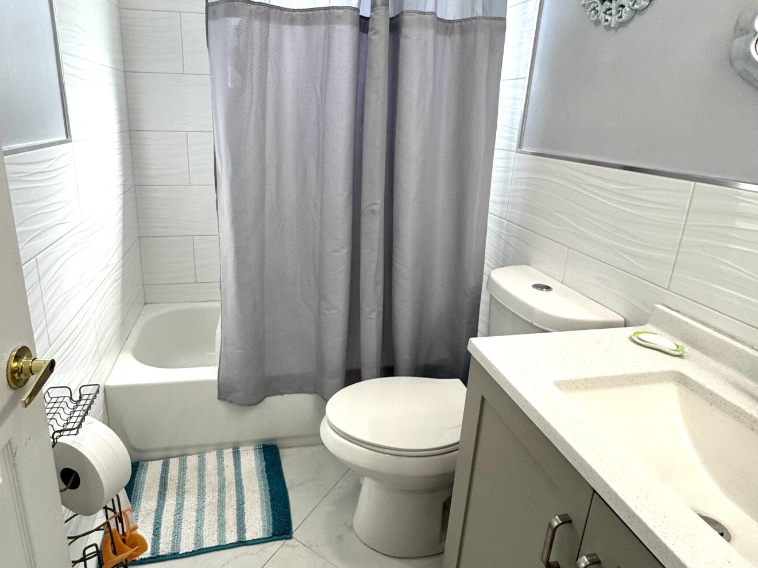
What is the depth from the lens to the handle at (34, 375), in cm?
71.1
